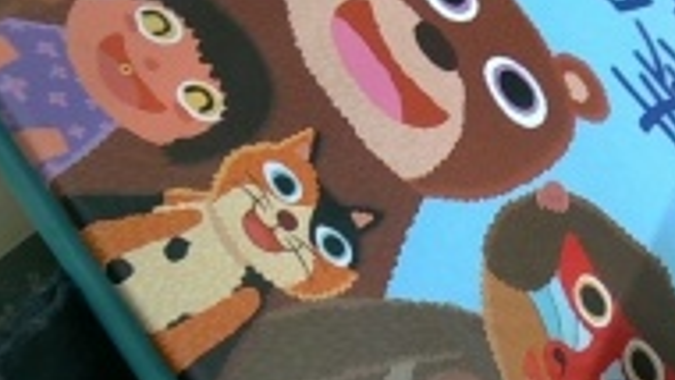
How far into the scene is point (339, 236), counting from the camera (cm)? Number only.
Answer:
7.3
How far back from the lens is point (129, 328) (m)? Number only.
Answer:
0.061
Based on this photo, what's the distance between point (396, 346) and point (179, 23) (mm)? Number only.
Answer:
36
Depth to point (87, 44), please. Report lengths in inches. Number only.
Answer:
2.7
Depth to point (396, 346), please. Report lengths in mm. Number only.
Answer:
70
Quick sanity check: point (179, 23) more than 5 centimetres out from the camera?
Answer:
Yep
